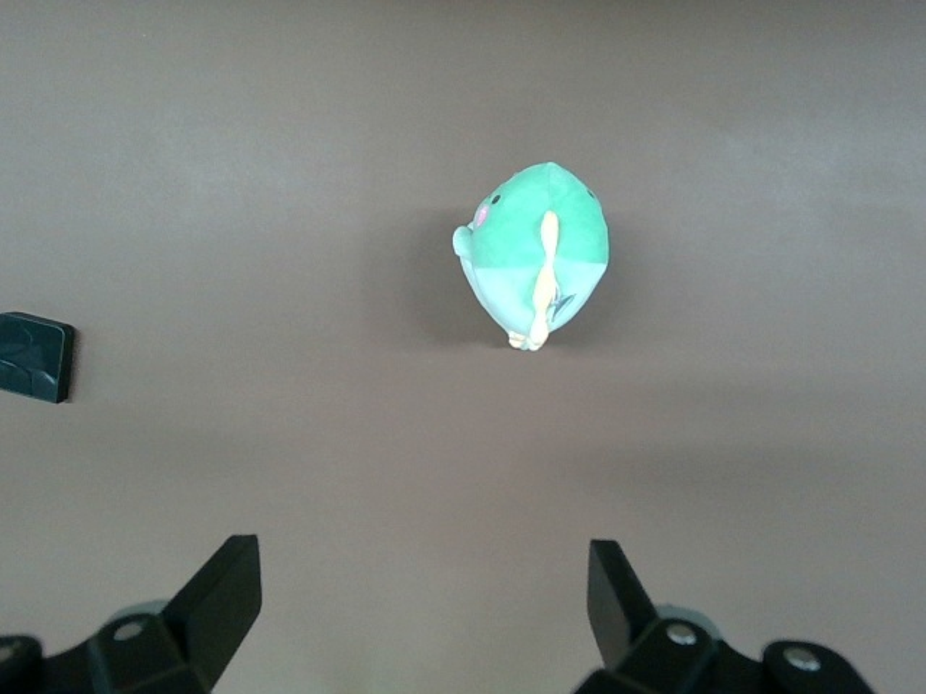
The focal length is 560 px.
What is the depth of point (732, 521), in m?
0.609
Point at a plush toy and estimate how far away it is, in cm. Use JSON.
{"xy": [531, 253], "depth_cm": 38.7}
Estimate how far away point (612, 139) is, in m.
0.544
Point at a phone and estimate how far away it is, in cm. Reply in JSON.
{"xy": [34, 356], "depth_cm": 58.0}
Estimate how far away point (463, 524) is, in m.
0.617
